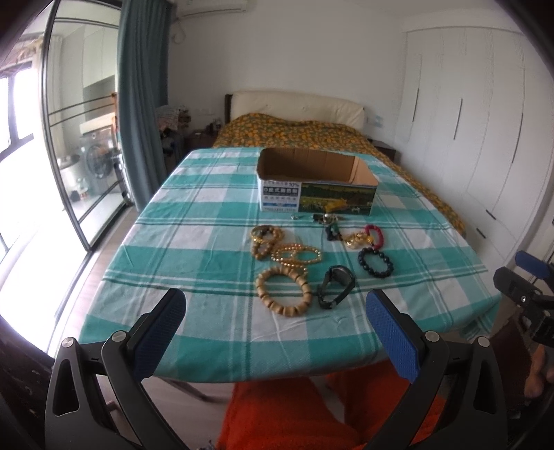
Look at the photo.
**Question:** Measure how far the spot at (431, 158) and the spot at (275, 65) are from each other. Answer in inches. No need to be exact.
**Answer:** 86 in.

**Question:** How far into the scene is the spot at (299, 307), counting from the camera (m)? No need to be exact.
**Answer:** 0.29 m.

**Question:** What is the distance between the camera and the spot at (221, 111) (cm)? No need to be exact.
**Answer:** 235 cm.

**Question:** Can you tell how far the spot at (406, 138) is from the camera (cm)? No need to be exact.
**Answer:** 236 cm.

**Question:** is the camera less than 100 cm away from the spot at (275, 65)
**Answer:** No.

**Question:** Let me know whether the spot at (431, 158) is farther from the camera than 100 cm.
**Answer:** Yes.

